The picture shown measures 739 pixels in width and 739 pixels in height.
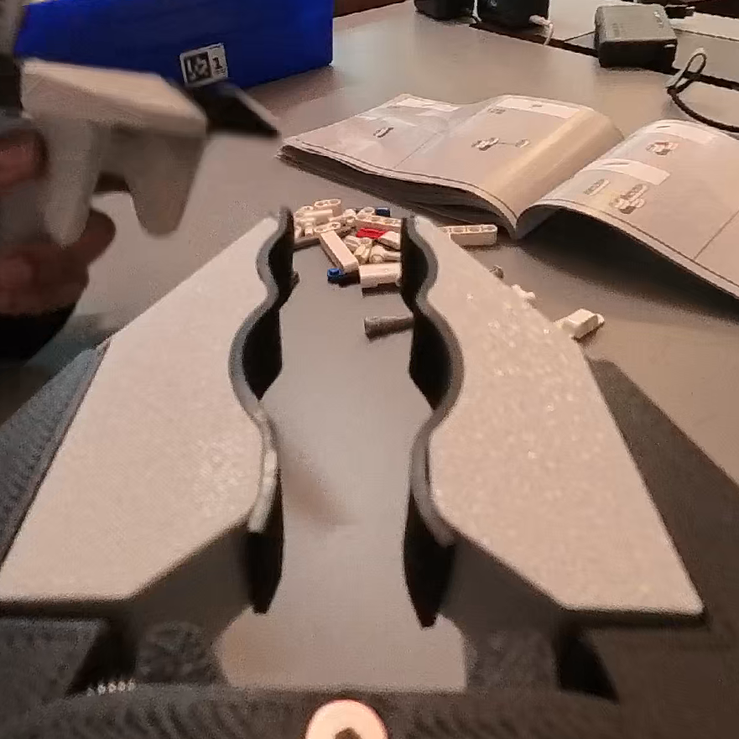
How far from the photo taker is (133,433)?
0.082 meters

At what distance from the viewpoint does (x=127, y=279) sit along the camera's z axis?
34.3 cm

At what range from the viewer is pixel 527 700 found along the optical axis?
57 millimetres

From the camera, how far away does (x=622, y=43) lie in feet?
1.722

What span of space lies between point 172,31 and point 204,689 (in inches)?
21.46

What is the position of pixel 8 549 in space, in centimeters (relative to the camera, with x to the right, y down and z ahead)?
(-3.6, 1.7, 7.0)

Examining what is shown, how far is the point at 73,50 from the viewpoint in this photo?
461 millimetres

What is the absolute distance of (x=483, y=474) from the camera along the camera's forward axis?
0.079 metres

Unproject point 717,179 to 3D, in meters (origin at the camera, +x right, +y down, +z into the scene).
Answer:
(0.174, -0.098, 0.333)

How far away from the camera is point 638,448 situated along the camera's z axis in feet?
0.271

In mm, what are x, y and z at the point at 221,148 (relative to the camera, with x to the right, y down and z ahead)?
(-107, -163, 469)

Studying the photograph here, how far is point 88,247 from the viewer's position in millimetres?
268

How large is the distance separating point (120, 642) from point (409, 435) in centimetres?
18.7

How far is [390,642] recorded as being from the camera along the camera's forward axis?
19.4 centimetres
